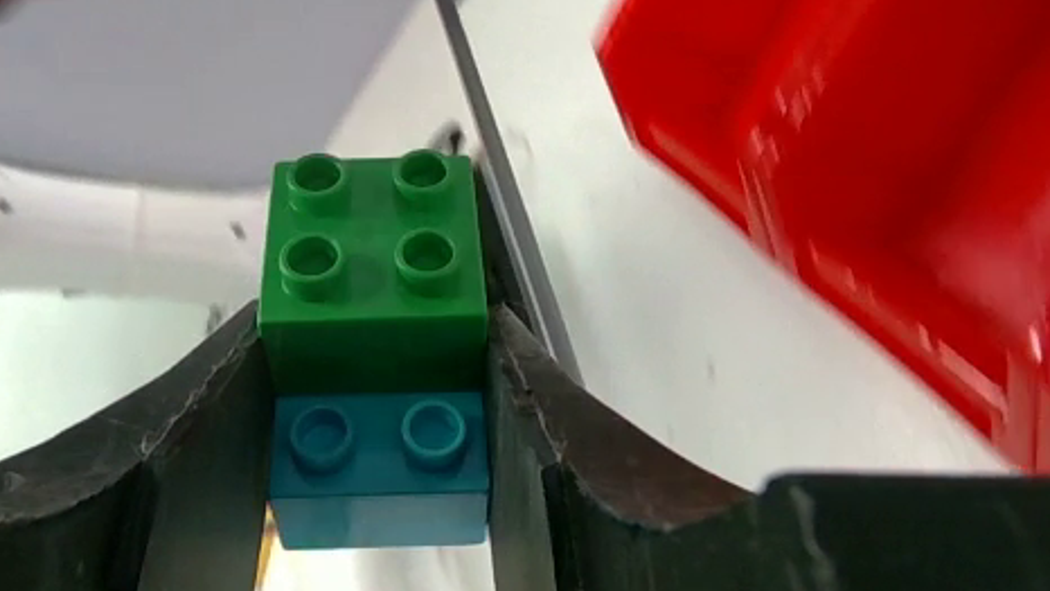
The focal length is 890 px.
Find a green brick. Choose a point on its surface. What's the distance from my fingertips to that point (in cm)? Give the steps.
Where the fingertips would meet: pixel (382, 317), depth ≈ 14.9 cm
Green brick: pixel (375, 280), depth ≈ 12.8 cm
Ahead = object depth - fingertip depth = 12.8 - 14.9 = -2.1 cm
Right of the fingertips ≈ 0.0 cm
Down from the fingertips ≈ -0.8 cm
Distance = √(ahead² + right² + down²) = √((-2.1)² + 0.0² + (-0.8)²) = 2.2 cm
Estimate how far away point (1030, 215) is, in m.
0.31
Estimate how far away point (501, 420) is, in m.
0.10
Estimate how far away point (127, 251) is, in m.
0.47
